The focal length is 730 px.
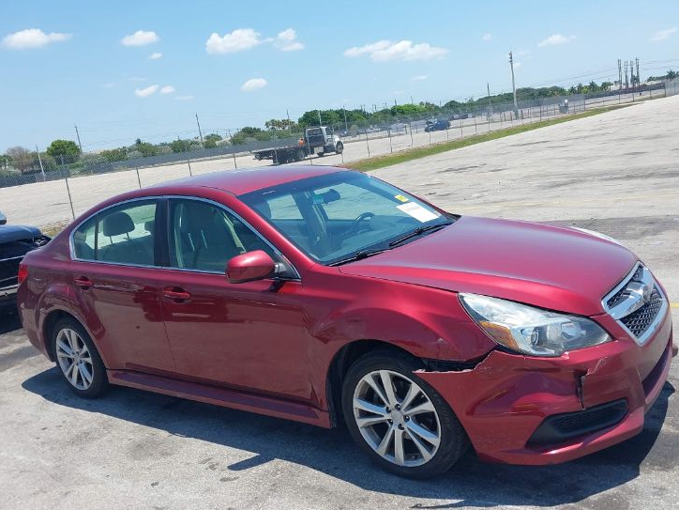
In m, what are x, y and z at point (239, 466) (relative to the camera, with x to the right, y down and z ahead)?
(-0.61, 1.28, 4.42)

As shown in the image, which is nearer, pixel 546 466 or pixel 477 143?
pixel 546 466

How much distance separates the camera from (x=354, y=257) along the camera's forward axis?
14.2ft

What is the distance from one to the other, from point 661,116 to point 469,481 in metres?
39.6

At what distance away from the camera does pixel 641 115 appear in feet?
144

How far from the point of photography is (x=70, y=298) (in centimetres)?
575

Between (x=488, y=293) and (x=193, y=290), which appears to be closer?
(x=488, y=293)

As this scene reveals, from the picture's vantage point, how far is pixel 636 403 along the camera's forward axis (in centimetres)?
358

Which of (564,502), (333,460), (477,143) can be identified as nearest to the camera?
(564,502)

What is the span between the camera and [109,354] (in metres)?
5.58

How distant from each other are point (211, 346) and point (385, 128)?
67231mm

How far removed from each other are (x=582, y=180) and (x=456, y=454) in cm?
1337

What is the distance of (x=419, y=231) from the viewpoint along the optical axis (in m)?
4.88

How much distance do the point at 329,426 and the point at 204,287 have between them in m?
1.22

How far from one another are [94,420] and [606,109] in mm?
74780

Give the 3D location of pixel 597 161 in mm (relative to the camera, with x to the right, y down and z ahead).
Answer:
(7030, -2551, 19945)

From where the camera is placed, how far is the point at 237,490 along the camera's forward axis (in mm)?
4131

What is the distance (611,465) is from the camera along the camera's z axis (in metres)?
3.82

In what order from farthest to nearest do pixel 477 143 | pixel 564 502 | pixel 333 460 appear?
pixel 477 143, pixel 333 460, pixel 564 502

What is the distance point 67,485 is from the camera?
4475mm

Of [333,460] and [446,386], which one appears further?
[333,460]

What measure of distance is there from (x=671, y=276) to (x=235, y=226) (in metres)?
4.75

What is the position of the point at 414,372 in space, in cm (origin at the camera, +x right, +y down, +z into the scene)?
(38, 59, 368)
